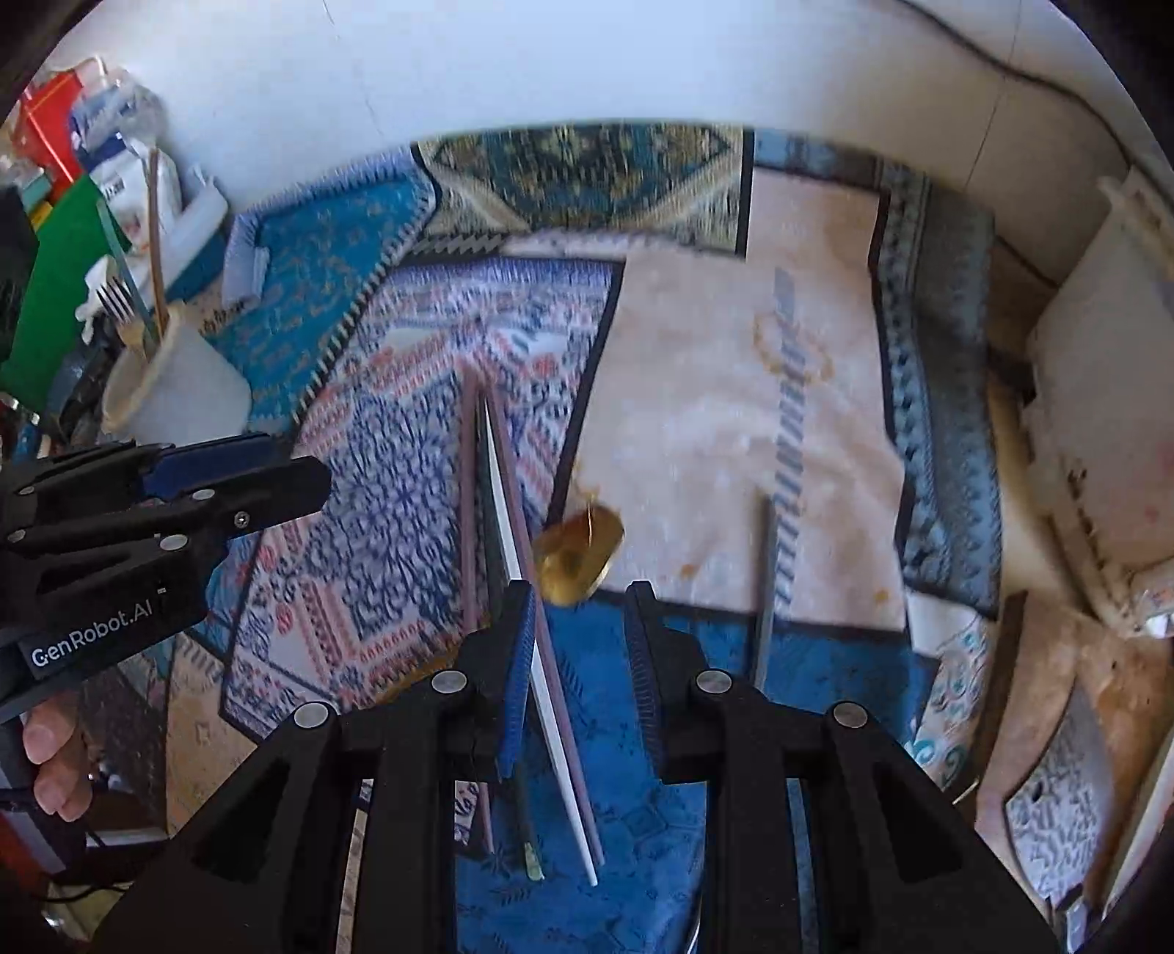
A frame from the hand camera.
What would you say the width of the gold spoon is in millimeters? Probably around 34 mm.
What's the distance between the chopsticks located at (507, 529) and the gold spoon located at (580, 551) in millimeters? My estimate is 37 mm.
